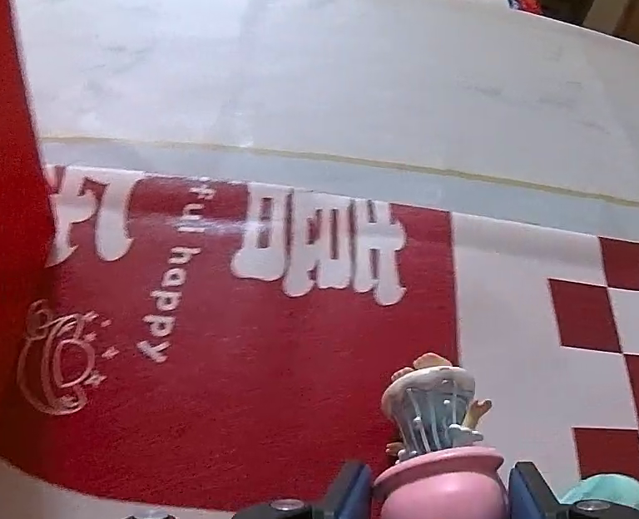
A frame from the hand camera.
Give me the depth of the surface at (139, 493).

The depth at the surface at (139, 493) is 16.6 cm.

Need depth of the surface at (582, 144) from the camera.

The depth at the surface at (582, 144) is 30.2 cm.

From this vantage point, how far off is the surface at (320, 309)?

The estimated depth of the surface at (320, 309) from the camera is 21.4 cm.

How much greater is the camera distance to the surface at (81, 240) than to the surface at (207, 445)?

The depth of the surface at (81, 240) exceeds that of the surface at (207, 445) by 4.4 cm.

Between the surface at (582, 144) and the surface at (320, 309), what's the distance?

As the crow flies, the surface at (582, 144) to the surface at (320, 309) is 17.9 cm.

